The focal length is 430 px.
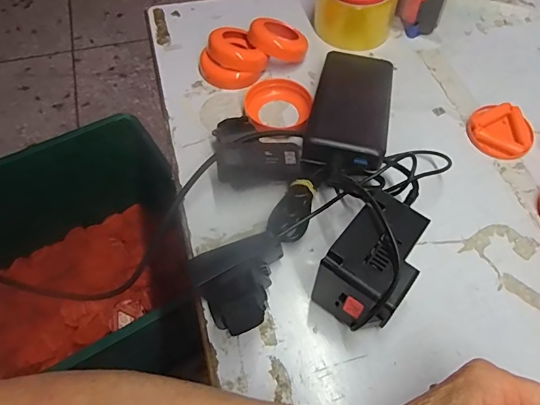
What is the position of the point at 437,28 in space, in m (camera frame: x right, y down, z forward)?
(0.207, -0.216, 0.515)

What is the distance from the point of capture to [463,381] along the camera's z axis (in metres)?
0.228

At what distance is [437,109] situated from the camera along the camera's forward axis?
1.455 feet

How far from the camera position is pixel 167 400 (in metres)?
0.259

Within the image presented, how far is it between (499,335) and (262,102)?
306 millimetres

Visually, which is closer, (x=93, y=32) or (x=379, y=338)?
(x=379, y=338)

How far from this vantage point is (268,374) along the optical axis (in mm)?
305

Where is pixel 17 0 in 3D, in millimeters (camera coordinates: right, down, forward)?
(-1103, -886, 1964)

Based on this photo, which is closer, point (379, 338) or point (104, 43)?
point (379, 338)

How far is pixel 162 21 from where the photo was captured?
52.4cm

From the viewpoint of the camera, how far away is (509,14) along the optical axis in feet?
1.755

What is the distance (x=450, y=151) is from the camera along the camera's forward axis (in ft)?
1.354

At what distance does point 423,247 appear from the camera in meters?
0.357

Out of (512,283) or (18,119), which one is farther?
(18,119)

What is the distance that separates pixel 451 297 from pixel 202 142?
0.873 ft

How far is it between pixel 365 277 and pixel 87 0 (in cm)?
211.3

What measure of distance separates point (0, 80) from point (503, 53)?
1768 millimetres

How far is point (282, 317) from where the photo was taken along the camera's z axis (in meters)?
0.326

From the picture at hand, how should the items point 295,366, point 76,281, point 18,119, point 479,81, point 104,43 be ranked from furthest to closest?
point 104,43 > point 18,119 > point 76,281 > point 479,81 > point 295,366

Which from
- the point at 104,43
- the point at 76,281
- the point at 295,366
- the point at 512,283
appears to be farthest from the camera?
the point at 104,43

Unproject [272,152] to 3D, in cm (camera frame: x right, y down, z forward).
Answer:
(0.3, -4.1, 35.5)

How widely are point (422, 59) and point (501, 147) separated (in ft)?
0.495

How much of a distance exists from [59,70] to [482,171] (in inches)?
67.06
